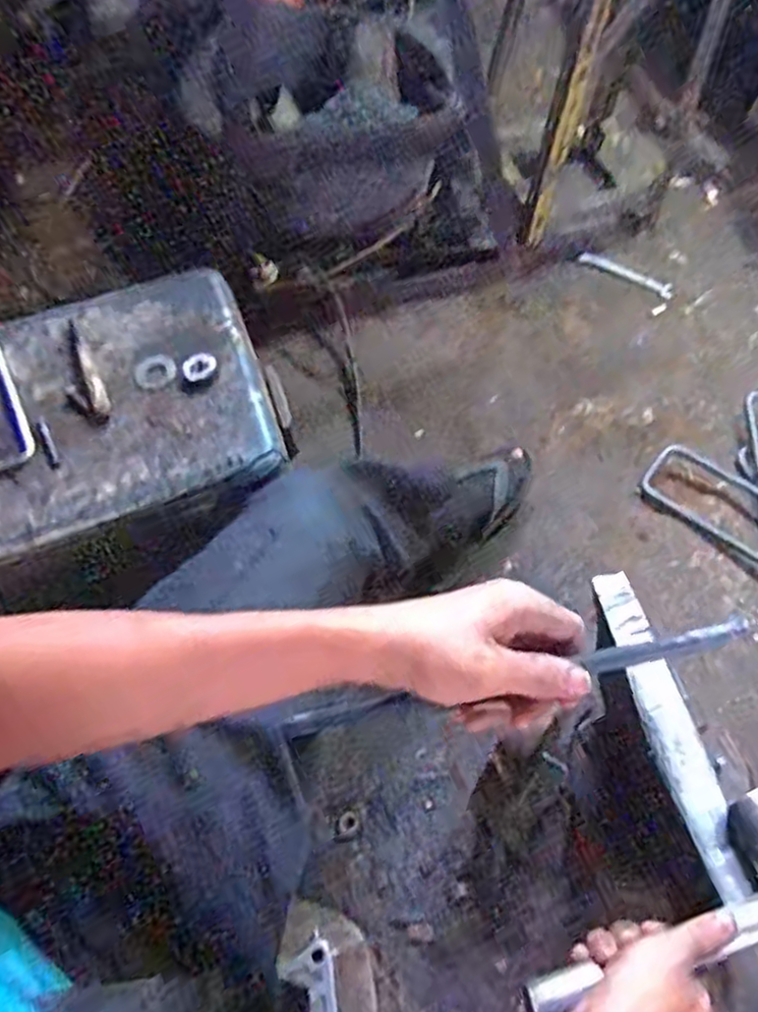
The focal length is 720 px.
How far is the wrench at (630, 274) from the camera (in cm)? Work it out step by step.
Edge pixels: (579, 255), (673, 295)
Physical size across the view ~ 20.9 cm
Size in the image = sqrt((673 - 579)**2 + (295 - 255)**2) = 102 px
Distance = focal length * physical size / size in the image = 720 * 20.9 / 102 = 147.5 cm
